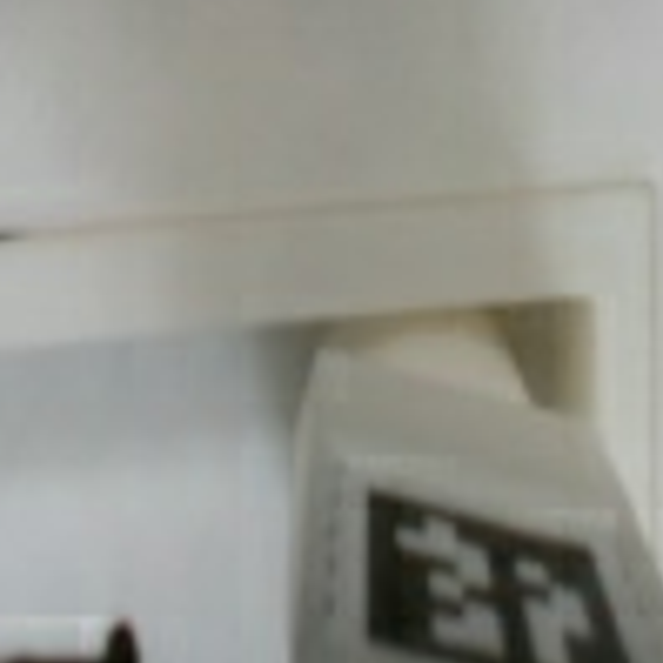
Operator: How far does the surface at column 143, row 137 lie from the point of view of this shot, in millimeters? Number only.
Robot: 116
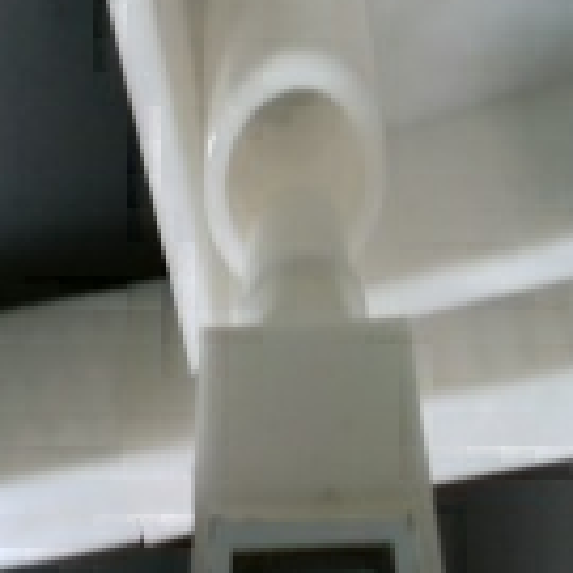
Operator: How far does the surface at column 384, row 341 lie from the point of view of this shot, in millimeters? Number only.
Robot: 85
